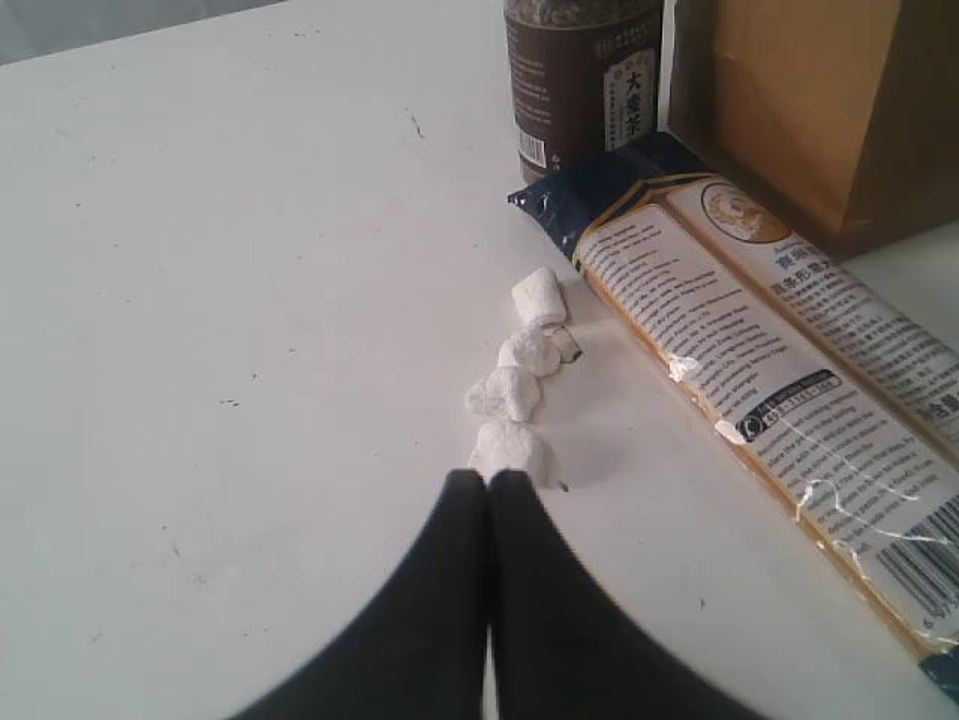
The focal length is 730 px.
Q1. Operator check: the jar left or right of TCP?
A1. right

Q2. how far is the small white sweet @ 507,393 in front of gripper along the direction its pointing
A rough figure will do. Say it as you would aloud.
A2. sixteen centimetres

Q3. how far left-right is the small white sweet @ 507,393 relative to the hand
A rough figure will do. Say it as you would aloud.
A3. one centimetre to the right

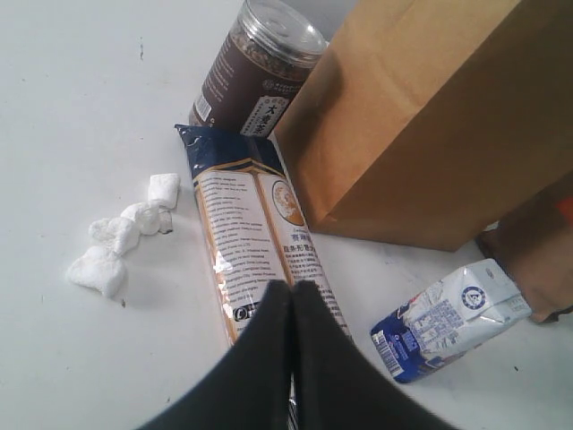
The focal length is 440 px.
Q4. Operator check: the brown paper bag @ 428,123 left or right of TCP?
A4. right

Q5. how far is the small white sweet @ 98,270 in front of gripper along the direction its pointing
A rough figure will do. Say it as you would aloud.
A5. twelve centimetres

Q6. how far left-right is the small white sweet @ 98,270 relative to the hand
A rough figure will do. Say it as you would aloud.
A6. eleven centimetres to the left

